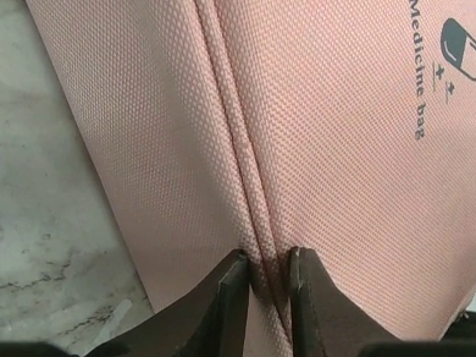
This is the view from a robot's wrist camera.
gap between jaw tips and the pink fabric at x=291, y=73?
About 5.6 cm
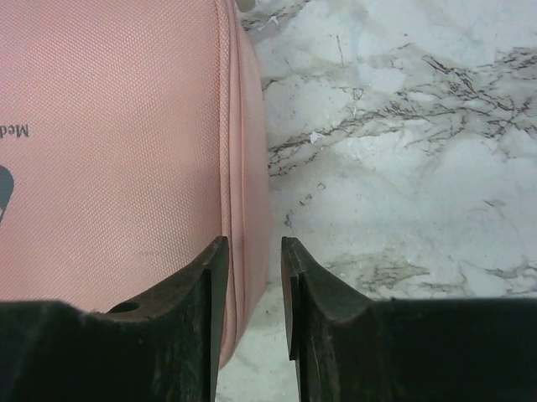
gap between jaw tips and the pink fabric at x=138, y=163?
About 6.7 cm
